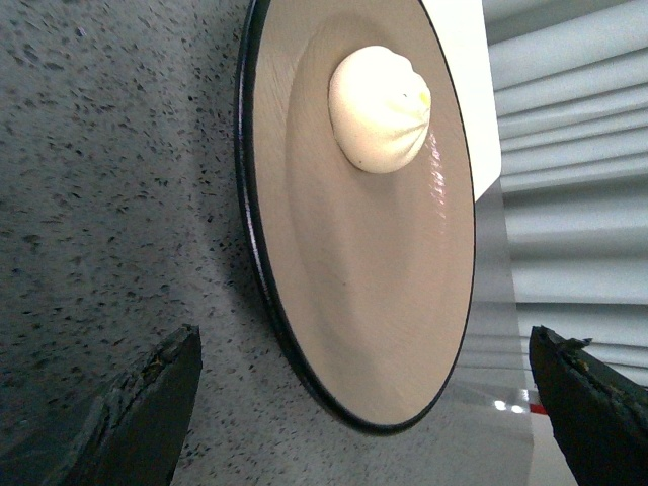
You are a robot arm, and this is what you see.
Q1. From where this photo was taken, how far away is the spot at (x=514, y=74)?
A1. ~55.7 centimetres

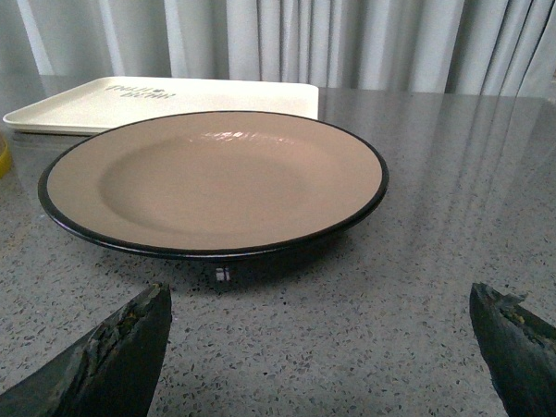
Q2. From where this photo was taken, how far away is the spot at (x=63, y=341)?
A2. ~18.0 centimetres

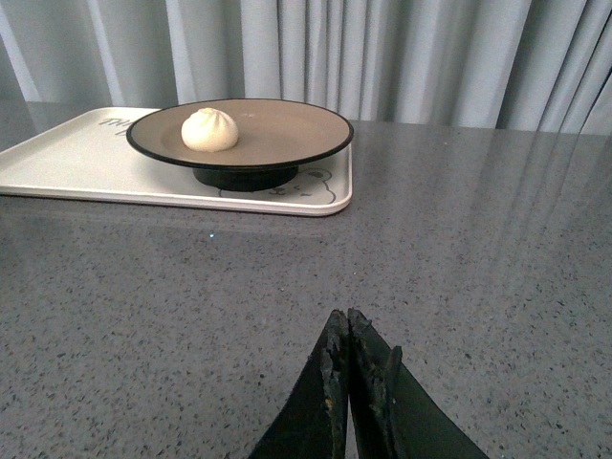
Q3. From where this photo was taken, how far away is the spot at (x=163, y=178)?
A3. ~39.8 centimetres

